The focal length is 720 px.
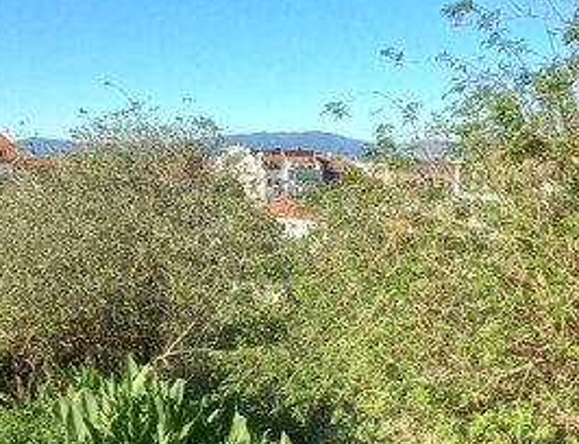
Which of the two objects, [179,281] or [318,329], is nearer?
[318,329]

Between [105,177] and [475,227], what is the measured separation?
4664 mm

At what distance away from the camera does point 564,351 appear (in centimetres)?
386

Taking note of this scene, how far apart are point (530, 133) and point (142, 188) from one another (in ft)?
15.9

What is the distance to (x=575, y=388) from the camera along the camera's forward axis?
13.1 ft

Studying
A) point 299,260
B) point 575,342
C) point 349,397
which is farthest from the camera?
point 299,260

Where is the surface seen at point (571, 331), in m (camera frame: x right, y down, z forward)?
(1.53, 0.61, 3.97)

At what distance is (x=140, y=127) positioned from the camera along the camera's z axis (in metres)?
8.36

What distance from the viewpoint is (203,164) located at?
8256 millimetres

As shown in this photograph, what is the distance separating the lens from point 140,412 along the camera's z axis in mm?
5703

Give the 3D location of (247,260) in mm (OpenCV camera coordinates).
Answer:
(-446, 402, 7396)

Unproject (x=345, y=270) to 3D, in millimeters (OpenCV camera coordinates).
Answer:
(426, 391, 5641)

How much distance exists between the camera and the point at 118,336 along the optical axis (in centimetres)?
810

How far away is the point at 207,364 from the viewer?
7.97 metres

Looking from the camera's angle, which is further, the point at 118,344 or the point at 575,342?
the point at 118,344

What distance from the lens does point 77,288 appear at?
24.8ft

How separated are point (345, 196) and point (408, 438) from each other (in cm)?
209

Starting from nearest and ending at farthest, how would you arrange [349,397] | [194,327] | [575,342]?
[575,342]
[349,397]
[194,327]

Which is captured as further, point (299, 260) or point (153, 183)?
point (153, 183)

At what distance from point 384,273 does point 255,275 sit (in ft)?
8.45

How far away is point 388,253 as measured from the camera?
5204mm

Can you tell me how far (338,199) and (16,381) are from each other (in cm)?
471

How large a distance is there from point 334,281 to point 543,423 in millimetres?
2335
